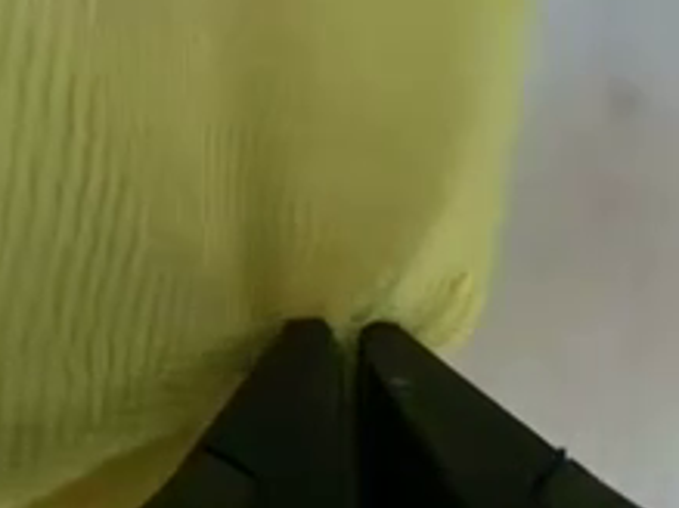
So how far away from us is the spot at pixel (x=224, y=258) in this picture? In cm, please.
Depth: 10.7 cm.
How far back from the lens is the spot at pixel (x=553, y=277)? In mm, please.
Roughly 210 mm from the viewpoint.
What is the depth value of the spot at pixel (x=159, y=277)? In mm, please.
Close to 103 mm.
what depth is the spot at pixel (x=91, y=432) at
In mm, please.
It's roughly 104 mm from the lens.
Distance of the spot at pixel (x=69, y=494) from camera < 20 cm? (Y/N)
Y.
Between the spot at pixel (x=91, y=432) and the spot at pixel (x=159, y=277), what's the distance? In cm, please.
The distance is about 1.8 cm.
